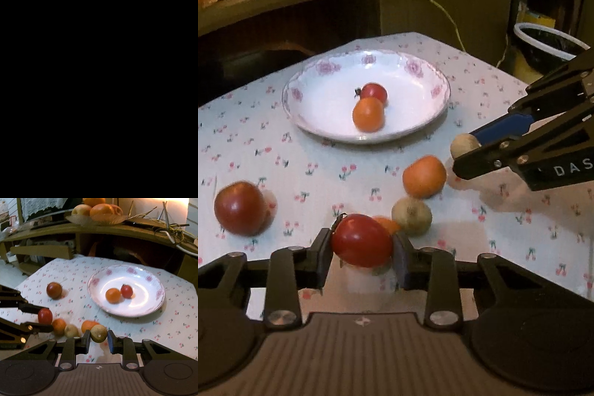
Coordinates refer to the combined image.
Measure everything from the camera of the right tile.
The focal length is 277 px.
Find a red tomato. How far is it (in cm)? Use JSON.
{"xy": [362, 241], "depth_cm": 13.9}
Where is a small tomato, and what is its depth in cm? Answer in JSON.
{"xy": [374, 92], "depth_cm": 28.3}
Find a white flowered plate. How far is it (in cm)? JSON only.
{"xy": [419, 107], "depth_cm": 29.4}
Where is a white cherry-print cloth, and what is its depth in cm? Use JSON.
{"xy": [212, 152], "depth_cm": 27.7}
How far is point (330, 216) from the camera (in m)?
0.217
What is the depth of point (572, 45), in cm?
58.1
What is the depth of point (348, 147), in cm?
27.0
